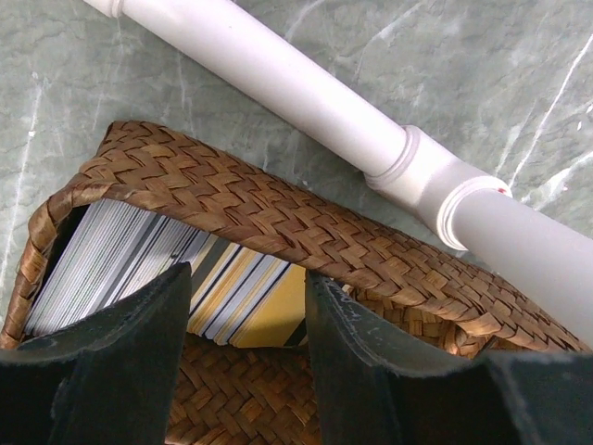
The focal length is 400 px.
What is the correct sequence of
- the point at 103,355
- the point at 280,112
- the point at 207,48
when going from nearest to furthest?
the point at 103,355
the point at 207,48
the point at 280,112

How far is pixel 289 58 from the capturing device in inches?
6.01

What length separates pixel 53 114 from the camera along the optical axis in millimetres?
165

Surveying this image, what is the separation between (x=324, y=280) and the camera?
0.409ft

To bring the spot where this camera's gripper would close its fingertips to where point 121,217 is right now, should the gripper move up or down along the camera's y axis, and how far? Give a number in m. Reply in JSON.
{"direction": "up", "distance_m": 0.020}

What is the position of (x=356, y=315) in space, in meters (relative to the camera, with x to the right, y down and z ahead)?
(0.014, 0.022, 0.096)

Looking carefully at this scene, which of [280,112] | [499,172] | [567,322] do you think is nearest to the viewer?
[567,322]

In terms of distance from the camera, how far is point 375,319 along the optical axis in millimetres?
95

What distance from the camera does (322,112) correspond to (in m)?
0.163

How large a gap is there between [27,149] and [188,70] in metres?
0.081

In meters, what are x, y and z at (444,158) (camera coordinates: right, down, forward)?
(0.064, -0.028, 0.180)

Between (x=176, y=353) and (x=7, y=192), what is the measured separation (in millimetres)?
124

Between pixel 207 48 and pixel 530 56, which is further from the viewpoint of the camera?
pixel 530 56

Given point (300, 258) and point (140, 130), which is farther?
point (140, 130)

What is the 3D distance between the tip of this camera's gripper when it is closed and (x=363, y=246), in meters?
0.047

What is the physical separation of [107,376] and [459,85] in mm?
193

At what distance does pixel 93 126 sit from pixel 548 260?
0.180 m

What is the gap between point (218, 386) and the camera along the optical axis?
0.610 ft

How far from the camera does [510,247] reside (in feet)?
0.456

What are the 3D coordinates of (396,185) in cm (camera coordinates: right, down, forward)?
(4.3, -1.6, 17.9)

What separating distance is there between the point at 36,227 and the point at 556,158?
0.807 feet

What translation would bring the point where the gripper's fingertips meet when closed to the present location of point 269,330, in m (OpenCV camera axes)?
(0.004, 0.037, 0.057)

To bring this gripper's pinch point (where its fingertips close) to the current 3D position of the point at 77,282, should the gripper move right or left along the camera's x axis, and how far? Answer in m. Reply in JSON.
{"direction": "left", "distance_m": 0.065}

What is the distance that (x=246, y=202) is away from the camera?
13.8cm

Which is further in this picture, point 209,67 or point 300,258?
point 209,67

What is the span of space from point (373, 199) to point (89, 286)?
0.142m

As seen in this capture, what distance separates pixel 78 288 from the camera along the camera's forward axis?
14.6cm
